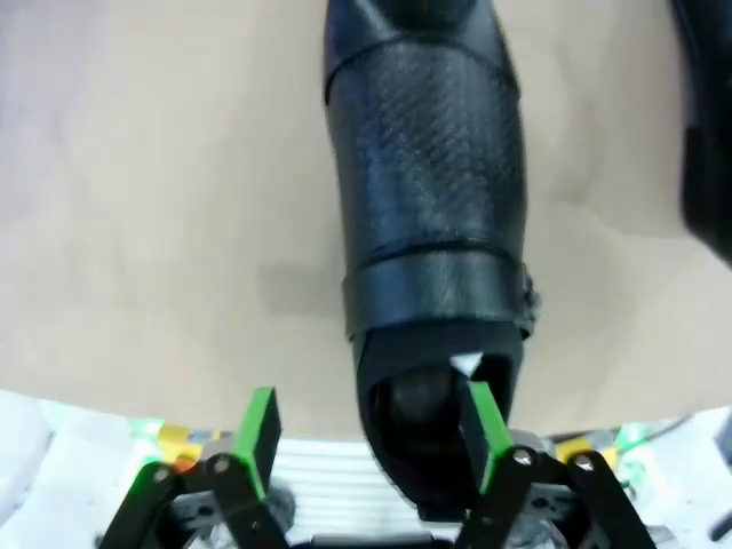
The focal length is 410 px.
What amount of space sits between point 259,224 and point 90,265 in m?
0.120

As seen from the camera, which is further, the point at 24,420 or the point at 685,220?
the point at 24,420

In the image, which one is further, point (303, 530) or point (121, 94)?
point (303, 530)

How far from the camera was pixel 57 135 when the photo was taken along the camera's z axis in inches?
7.33

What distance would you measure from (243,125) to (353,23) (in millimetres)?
76

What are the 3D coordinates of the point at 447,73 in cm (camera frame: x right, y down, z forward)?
(3.1, -7.8, 14.0)

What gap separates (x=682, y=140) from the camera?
0.184 metres

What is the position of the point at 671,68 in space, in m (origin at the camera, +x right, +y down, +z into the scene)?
(0.173, -0.121, 0.166)

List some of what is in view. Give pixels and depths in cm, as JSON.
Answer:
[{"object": "tan tabletop", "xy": [150, 229], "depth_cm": 21.5}]

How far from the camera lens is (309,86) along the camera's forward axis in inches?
7.15

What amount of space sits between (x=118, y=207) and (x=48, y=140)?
67 millimetres

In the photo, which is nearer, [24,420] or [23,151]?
[23,151]

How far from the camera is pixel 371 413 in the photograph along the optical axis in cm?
15.9

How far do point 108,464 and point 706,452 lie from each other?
0.796m

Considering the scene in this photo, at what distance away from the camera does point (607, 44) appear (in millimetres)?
165

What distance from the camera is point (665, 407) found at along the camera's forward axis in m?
0.281

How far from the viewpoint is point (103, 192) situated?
0.669ft

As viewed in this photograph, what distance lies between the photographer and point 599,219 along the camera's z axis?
210 mm
